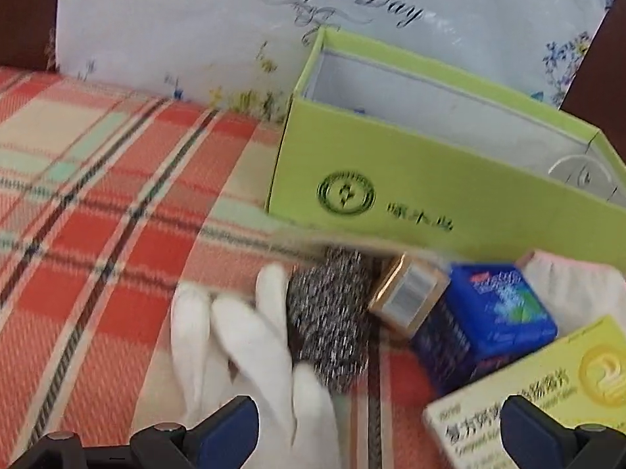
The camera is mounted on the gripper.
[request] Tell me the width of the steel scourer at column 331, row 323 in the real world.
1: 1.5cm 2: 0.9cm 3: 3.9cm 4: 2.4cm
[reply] 3
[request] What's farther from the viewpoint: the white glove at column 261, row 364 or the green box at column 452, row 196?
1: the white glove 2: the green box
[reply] 2
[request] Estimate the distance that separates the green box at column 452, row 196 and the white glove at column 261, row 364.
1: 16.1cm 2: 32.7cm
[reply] 1
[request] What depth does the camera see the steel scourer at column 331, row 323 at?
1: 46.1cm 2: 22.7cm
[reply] 2
